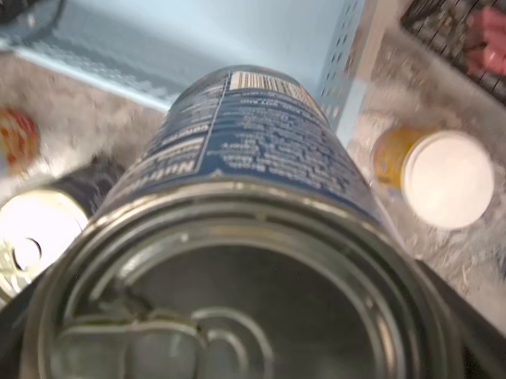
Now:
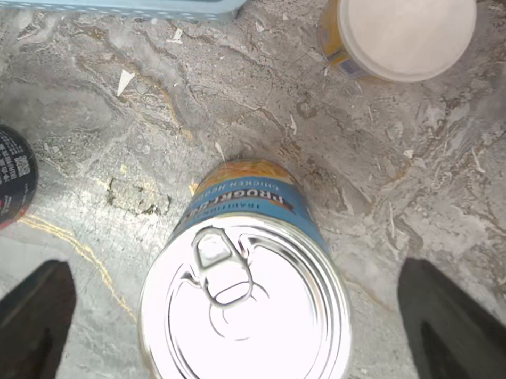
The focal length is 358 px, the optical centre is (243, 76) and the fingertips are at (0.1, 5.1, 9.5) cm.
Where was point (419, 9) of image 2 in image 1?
[459, 183]
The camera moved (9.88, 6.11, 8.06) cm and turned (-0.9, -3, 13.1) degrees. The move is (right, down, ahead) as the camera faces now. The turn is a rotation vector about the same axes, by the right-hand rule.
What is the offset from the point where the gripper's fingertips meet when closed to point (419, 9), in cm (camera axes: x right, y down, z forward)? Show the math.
In image 1: (459, 183)
Lens distortion: small, but non-square pixels can throw off triangulation
Depth by eye ≈ 17.7 cm
Right of the camera ≈ 8.8 cm
Down from the camera ≈ -3.1 cm
Offset = (right, down, depth) - fingertips = (8.8, -3.1, 17.7) - (0.1, 5.1, 9.5) = (8.7, -8.2, 8.2) cm
Would closing now pinch that exact spot? no
